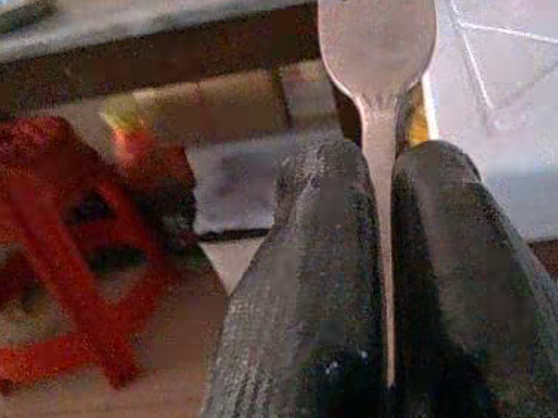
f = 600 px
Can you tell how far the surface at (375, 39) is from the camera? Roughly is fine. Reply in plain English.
About 12 cm from the camera.
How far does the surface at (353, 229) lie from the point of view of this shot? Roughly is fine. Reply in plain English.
Roughly 7 cm from the viewpoint.
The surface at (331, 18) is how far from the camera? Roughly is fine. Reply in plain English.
Maybe 12 cm.
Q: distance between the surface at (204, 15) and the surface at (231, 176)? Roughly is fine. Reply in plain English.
Approximately 58 cm.
